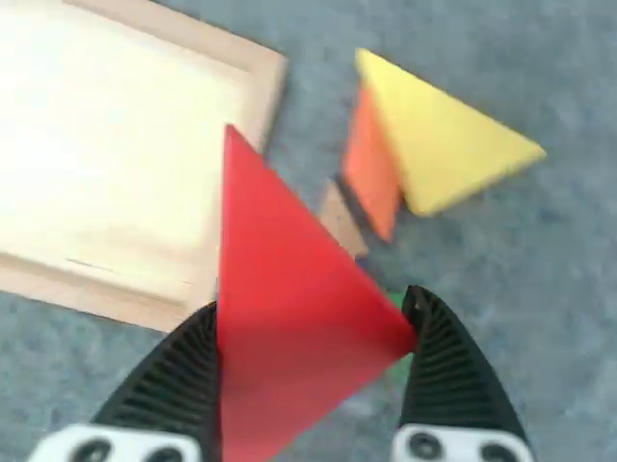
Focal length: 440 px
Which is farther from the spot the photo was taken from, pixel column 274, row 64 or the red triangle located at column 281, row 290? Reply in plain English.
Pixel column 274, row 64 is further.
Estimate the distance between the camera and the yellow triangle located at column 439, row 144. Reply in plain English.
Somewhere near 18.1 cm.
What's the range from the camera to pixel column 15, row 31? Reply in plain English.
Maybe 15.7 cm.
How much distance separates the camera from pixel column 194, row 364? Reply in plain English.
Its depth is about 9.4 cm.
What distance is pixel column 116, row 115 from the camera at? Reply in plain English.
I'd estimate 16.6 cm.
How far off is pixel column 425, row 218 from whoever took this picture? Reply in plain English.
Maybe 19.7 cm.
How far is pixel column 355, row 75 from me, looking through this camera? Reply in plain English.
Close to 18.3 cm.
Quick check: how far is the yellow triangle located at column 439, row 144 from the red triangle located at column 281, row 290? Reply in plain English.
It comes to 11.1 cm.
